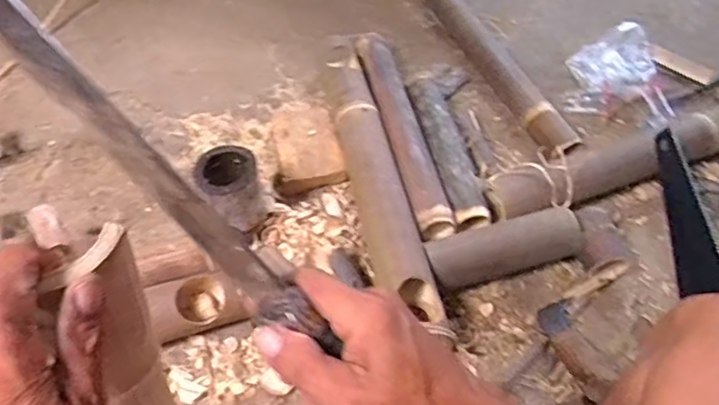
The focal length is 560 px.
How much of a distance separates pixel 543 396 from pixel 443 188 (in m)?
0.345

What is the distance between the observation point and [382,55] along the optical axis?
1.124 m

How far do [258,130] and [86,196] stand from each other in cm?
32.5

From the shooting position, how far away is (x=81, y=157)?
3.377 ft

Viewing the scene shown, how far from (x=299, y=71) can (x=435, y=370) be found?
95.5 cm

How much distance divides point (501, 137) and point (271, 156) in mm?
439

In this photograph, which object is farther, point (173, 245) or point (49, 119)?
point (49, 119)

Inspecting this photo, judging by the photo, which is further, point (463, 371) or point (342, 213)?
point (342, 213)

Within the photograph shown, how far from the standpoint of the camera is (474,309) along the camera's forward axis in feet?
2.831

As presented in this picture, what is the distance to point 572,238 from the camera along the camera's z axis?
0.866 m

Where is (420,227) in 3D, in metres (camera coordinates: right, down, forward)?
(0.094, 0.038, 0.870)

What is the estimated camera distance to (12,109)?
1053 millimetres

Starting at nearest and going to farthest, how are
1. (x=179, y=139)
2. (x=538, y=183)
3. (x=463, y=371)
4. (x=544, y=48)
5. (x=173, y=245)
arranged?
(x=463, y=371), (x=173, y=245), (x=538, y=183), (x=179, y=139), (x=544, y=48)

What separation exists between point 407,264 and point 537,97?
473mm

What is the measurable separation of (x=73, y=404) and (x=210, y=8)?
1163 millimetres

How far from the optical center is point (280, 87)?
114.3cm

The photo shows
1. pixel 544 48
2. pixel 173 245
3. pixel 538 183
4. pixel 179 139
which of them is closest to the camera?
pixel 173 245

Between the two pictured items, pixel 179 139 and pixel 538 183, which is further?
pixel 179 139

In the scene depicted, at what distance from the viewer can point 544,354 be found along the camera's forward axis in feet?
2.691

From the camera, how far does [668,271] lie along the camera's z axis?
0.908m

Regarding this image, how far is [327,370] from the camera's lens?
292 mm

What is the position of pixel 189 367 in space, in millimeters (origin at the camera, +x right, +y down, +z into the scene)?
(-239, 232, 794)

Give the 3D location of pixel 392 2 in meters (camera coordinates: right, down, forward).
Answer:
(0.077, -0.462, 1.306)
